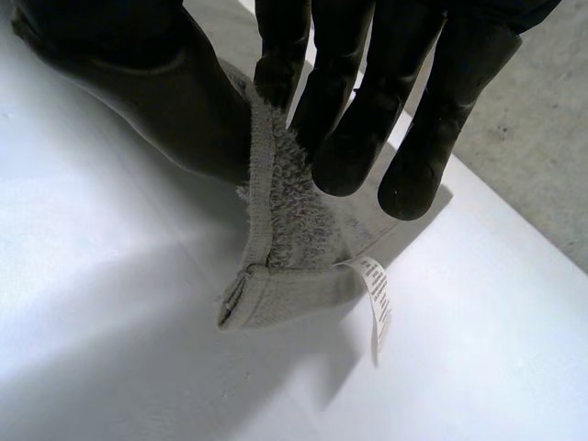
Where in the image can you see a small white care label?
[378, 303]

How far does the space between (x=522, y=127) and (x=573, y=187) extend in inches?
4.46

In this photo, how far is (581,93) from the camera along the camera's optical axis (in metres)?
0.49

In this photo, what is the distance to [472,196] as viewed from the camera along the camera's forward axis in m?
0.50

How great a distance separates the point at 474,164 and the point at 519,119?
9.0 centimetres

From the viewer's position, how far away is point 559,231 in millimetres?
541

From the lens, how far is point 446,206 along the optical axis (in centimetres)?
41.2

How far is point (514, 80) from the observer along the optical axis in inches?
20.96

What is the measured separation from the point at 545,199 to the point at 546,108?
5.26 inches

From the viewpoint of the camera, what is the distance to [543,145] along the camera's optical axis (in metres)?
0.53

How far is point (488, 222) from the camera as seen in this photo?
44.9cm

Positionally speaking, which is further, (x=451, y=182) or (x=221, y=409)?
(x=451, y=182)

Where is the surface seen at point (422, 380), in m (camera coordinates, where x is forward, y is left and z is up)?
(0.206, -0.075, -0.094)

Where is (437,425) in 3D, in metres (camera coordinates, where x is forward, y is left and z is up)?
(0.190, -0.078, -0.111)

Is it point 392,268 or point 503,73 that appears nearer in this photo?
point 392,268

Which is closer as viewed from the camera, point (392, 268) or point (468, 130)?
point (392, 268)

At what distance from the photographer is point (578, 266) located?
1.746ft

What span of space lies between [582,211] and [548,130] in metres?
0.13
